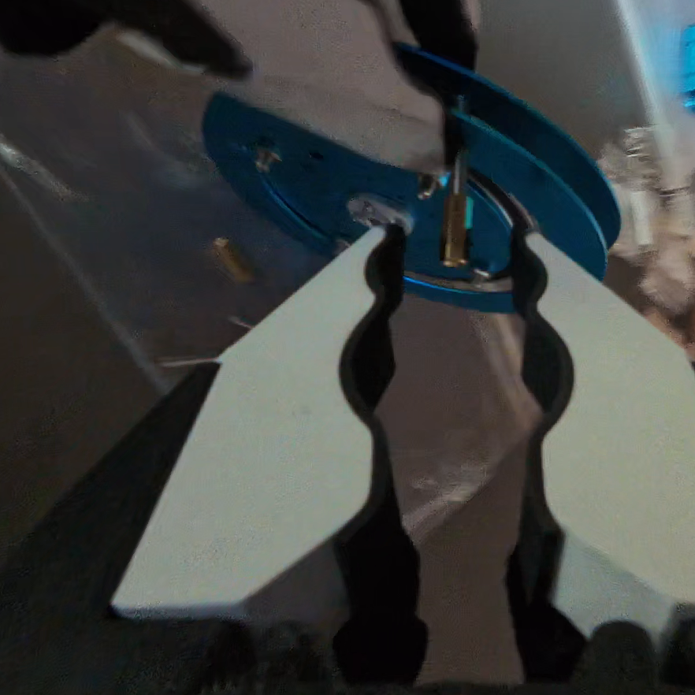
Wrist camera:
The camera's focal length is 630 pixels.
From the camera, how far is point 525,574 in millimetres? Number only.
297
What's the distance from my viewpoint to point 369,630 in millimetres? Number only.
252
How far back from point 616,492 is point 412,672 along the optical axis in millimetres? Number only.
193
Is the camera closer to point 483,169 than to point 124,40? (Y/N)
Y
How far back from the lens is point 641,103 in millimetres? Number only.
343
